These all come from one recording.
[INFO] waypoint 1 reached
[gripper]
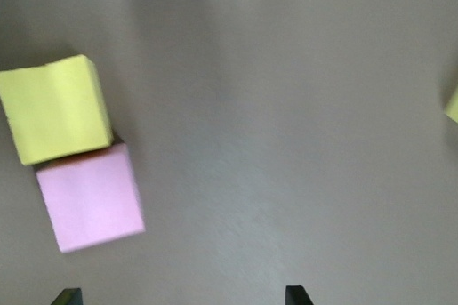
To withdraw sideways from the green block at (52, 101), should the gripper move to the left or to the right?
Right.
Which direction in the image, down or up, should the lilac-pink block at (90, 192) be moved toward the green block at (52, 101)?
Up.
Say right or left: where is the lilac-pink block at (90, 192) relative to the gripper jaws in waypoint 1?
Left.
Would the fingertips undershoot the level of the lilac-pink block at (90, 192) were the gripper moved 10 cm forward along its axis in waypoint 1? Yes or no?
No.
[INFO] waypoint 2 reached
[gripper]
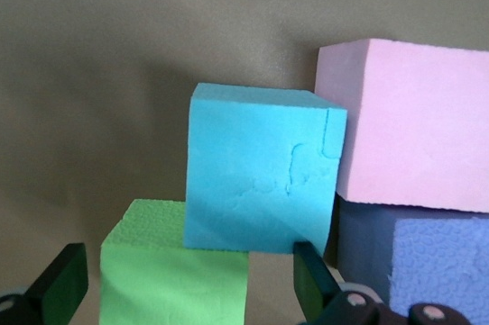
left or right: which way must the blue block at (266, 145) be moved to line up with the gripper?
Left.
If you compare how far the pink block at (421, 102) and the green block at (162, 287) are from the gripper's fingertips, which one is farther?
The pink block.
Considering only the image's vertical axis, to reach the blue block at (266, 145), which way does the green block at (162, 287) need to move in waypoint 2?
Up.
